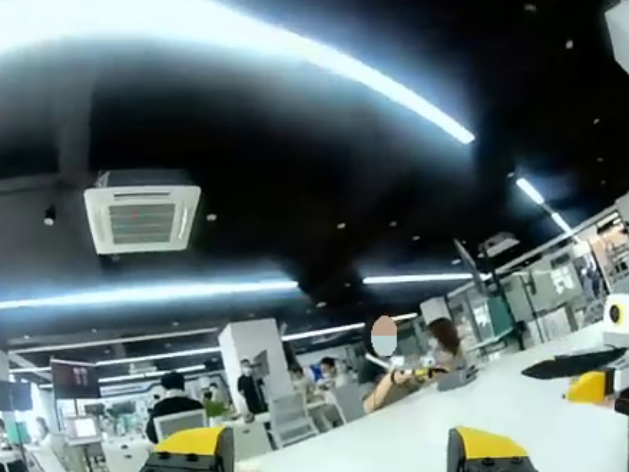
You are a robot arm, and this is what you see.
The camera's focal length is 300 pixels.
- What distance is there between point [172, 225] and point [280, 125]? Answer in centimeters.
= 129.2
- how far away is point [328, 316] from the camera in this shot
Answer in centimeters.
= 578.2
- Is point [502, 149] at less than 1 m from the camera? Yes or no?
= No
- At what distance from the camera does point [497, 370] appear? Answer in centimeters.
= 115.2
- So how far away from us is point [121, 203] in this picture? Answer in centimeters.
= 208.8
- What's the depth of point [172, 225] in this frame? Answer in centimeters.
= 257.9
